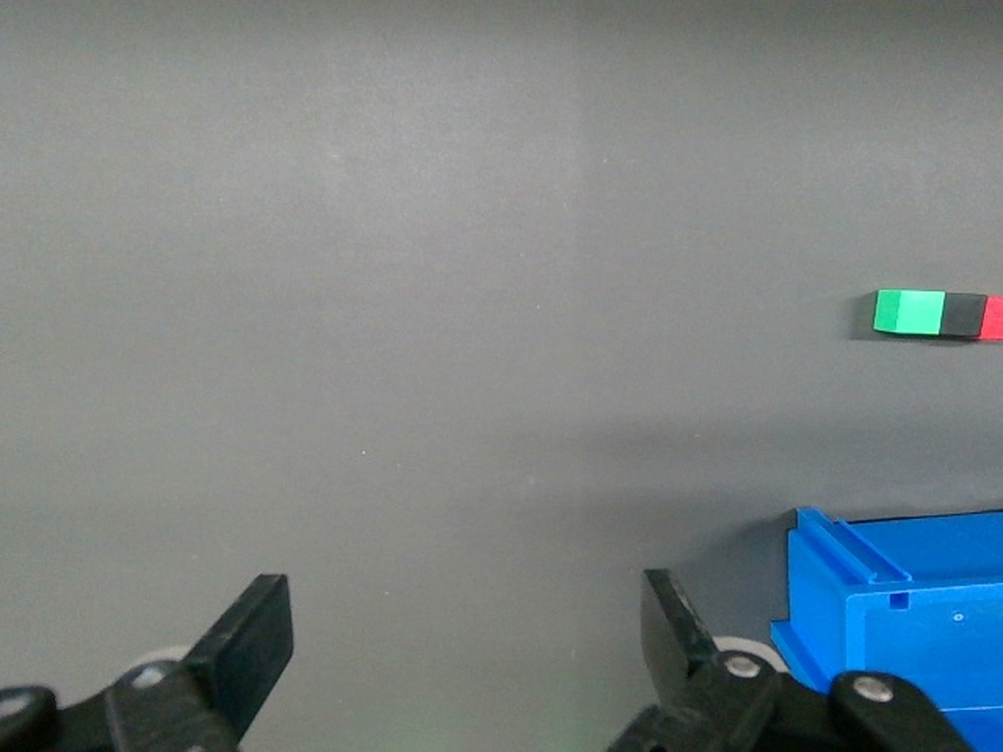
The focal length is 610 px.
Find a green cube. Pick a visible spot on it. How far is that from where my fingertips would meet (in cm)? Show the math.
Where the fingertips would meet: at (468, 612), depth ~ 16.4 cm
Green cube: at (903, 312), depth ~ 49.1 cm
Ahead = object depth - fingertip depth = 49.1 - 16.4 = 32.7 cm
Right of the fingertips ~ 33.4 cm
Down from the fingertips ~ -12.0 cm
Total distance = sqrt(ahead**2 + right**2 + down**2) = sqrt(32.7**2 + 33.4**2 + (-12.0)**2) = 48.3 cm
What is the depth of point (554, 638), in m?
0.60
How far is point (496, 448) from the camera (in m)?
0.56
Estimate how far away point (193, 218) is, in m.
0.54
